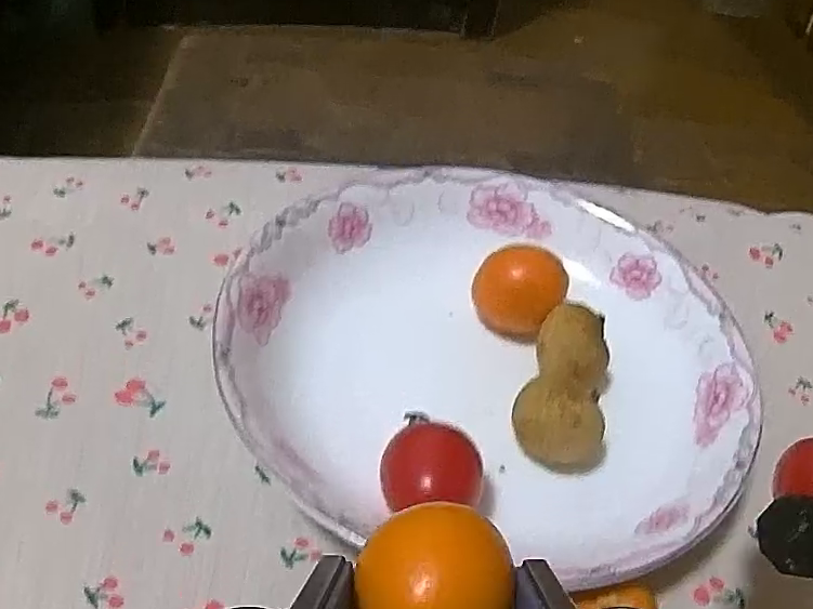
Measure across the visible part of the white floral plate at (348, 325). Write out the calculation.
Real size ≈ 18.2 cm
Edges: (216, 318), (759, 423)
Size in pixels = √((759 − 216)² + (423 − 318)²) = 553 px
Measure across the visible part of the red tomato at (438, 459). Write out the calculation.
Real size ≈ 2.9 cm
Edges: (380, 464), (480, 456)
Size in pixels = √((480 − 380)² + (464 − 456)²) = 100 px
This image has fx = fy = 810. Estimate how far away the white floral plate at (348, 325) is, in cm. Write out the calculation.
Depth = focal length × real size / size in pixels = 810 × 18.2 / 553 = 26.7 cm
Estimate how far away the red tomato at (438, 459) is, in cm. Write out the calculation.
Depth = focal length × real size / size in pixels = 810 × 2.9 / 100 = 23.5 cm
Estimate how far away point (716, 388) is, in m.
0.278
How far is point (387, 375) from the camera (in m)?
0.281
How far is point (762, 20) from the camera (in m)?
1.132
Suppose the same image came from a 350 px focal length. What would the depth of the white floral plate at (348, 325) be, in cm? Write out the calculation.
Depth = focal length × real size / size in pixels = 350 × 18.2 / 553 = 11.5 cm
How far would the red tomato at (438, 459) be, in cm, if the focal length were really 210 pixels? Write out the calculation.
Depth = focal length × real size / size in pixels = 210 × 2.9 / 100 = 6.1 cm
